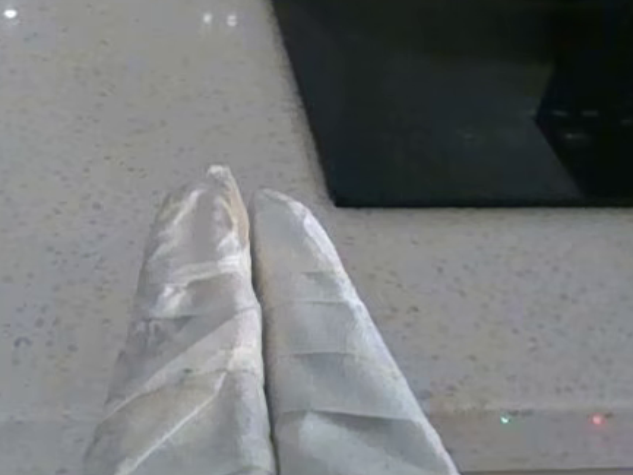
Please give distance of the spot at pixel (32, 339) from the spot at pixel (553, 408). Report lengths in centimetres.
17.9cm

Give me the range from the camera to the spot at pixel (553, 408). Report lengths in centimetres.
34.0cm

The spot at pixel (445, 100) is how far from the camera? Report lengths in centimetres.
46.3cm

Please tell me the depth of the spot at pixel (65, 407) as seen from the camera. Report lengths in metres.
0.297m

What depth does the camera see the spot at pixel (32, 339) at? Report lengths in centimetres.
31.5cm

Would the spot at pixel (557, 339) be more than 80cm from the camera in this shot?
no

